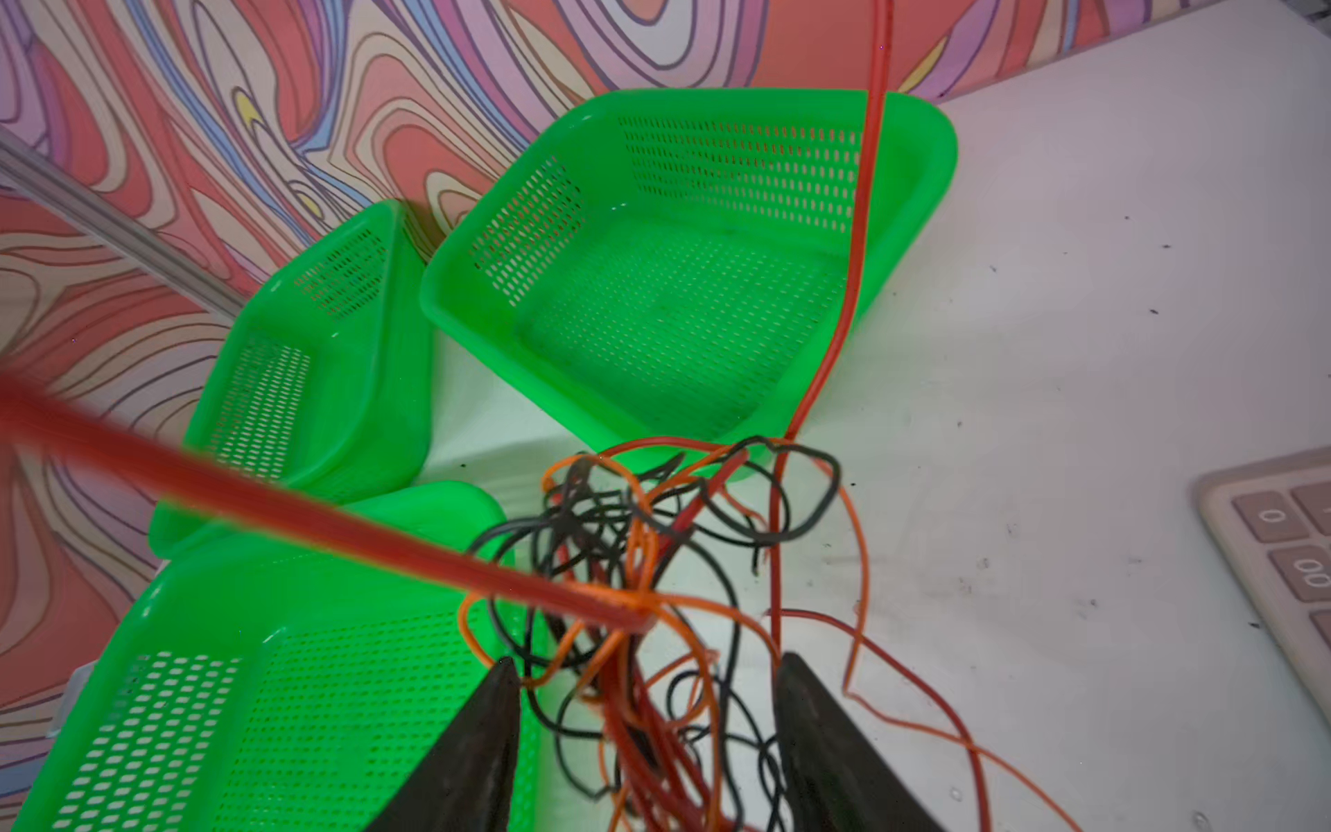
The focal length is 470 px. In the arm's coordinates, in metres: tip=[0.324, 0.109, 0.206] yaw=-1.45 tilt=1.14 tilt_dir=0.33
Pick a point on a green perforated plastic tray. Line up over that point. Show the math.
Green perforated plastic tray: at (635, 279)
Going straight down, the gripper lands at: (790, 732)
Gap right in the image: about -0.074 m
Gap up in the image: about 0.342 m
Image right, in the arm's axes = (cos(yaw), sin(yaw)) = (cos(-1.45), sin(-1.45)) = (0.121, -0.993)
Image up, in the arm's axes = (-sin(yaw), cos(yaw)) = (0.993, 0.121)
Move = gap right * image right + gap up * image up = -0.074 * (0.121, -0.993) + 0.342 * (0.993, 0.121) = (0.331, 0.115) m
New position = tip + move = (0.324, 0.109) + (0.331, 0.115) = (0.655, 0.224) m
Length of the move = sqrt(0.331^2 + 0.115^2) = 0.350 m
Lined up to begin with (within 0.02 m)? 0.350 >= 0.02, so no
